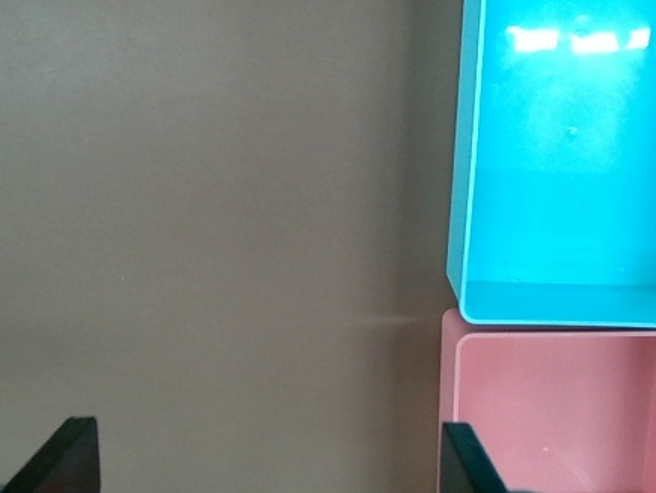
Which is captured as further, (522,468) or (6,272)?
(522,468)

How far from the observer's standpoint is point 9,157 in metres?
0.555

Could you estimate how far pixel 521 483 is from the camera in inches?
24.80

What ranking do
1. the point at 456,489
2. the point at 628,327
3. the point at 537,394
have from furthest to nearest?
the point at 537,394 → the point at 628,327 → the point at 456,489

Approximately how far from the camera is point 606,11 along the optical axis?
0.538 metres

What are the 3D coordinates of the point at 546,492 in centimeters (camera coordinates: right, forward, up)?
(23.2, 63.3, -26.1)

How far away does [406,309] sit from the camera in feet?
1.942

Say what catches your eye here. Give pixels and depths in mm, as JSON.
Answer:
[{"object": "pink bin", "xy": [596, 448], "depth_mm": 624}, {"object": "blue bin", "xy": [596, 115], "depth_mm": 557}]

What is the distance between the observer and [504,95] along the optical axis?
0.552 meters

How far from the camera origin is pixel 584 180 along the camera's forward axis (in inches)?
22.39

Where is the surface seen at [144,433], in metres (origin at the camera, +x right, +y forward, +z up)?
(-0.193, 0.613, -0.196)

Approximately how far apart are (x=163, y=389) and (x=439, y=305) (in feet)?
0.970

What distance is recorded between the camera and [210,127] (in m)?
0.553

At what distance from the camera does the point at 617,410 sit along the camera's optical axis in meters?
0.616

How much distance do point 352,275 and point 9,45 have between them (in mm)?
395

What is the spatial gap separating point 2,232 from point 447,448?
1.829 feet

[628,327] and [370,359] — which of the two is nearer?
[628,327]

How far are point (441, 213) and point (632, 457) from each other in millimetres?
334
